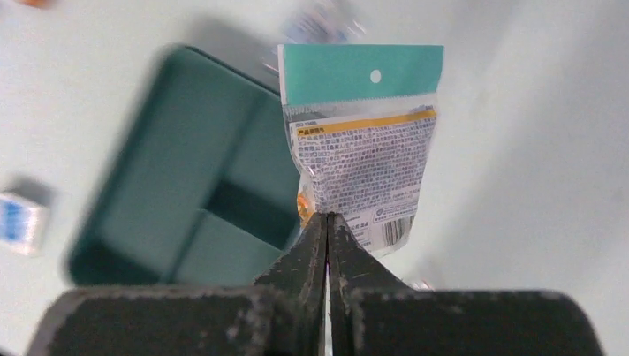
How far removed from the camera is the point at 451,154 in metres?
0.305

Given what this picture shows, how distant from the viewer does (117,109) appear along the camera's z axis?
1.047 ft

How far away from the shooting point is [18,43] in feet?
1.045

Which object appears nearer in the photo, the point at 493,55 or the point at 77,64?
the point at 493,55

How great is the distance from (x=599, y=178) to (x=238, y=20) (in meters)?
0.319

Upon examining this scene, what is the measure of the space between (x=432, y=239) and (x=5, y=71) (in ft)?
1.249

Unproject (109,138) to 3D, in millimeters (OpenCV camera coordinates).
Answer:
(-171, -33, 322)

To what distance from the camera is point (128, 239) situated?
1.075 ft

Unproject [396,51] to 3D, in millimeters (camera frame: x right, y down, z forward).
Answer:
(32, -49, 147)

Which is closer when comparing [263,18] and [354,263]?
[354,263]

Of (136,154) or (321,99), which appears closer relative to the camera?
(321,99)

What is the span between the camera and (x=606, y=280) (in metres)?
0.307

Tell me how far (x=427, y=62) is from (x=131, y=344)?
144mm

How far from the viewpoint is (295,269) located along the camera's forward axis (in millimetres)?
89

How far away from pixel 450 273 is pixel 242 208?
0.598 ft

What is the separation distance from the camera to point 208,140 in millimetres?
315

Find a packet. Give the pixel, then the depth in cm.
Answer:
(362, 157), 15.3 cm

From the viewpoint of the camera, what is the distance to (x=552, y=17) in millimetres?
289
